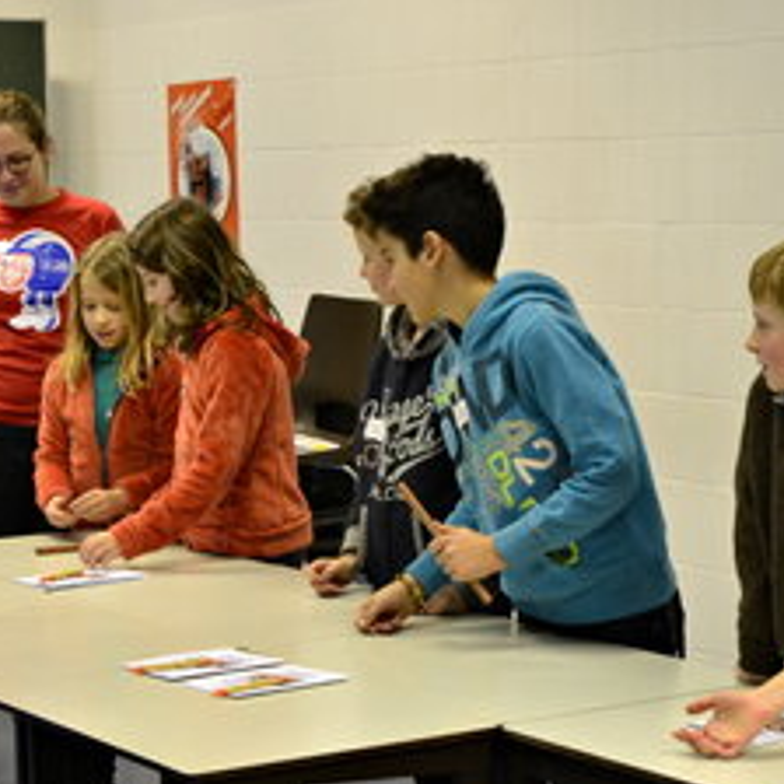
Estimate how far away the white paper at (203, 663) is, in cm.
313.9
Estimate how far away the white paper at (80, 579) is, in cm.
386.1
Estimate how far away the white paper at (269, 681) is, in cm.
301.8
